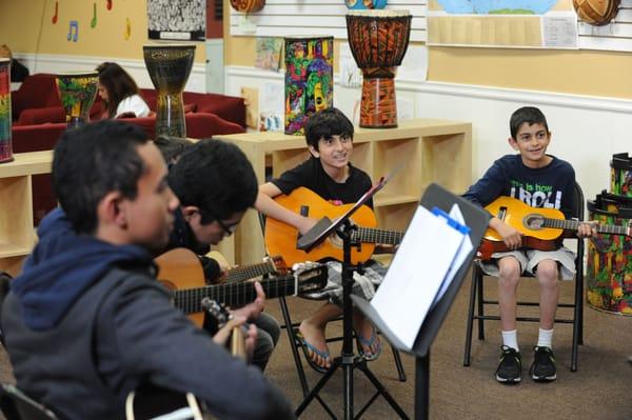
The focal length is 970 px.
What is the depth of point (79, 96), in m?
4.39
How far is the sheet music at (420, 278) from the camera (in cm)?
208.8
